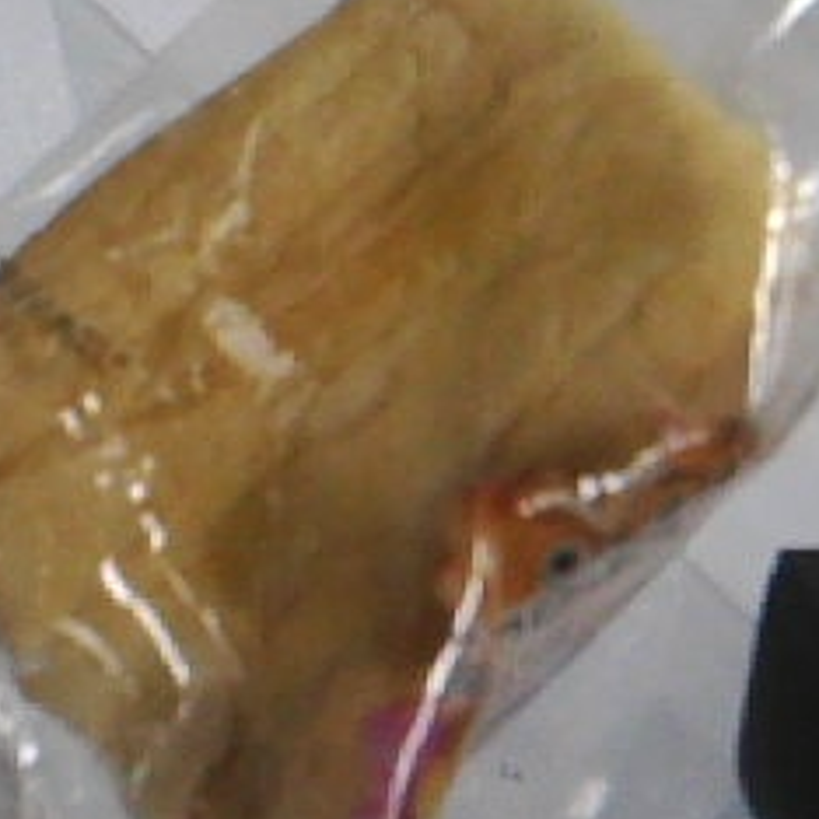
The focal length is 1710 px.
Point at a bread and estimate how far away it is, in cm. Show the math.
Position in the image: (414, 295)
Edges: (68, 723), (648, 44)
Size in the image = √((648 − 68)² + (723 − 44)²) = 893 px
True size ≈ 6.9 cm
Distance = focal length × true size ÷ size in the image = 1710 × 6.9 ÷ 893 = 13.2 cm
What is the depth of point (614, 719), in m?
0.292
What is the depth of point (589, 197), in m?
0.129
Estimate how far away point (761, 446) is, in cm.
12.2
